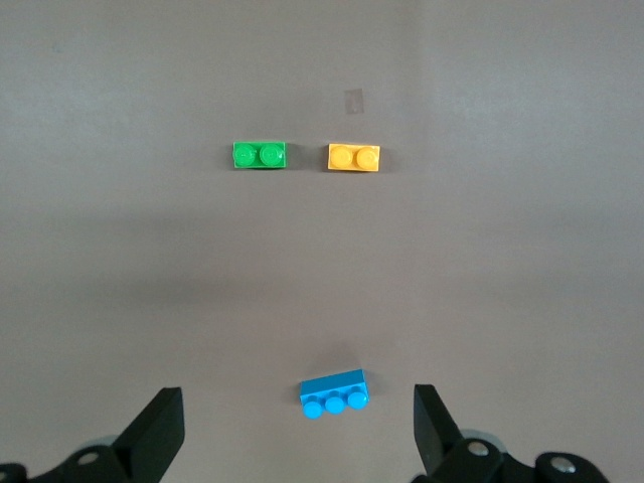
**Question:** If this picture were rotated 90 degrees clockwise, which of the block at pixel (329, 392) or the green brick at pixel (252, 155) would be further left?
**Answer:** The block

**Question:** After turning the picture upside down, would the block at pixel (329, 392) end up nearer the top edge than the green brick at pixel (252, 155)?
**Answer:** Yes

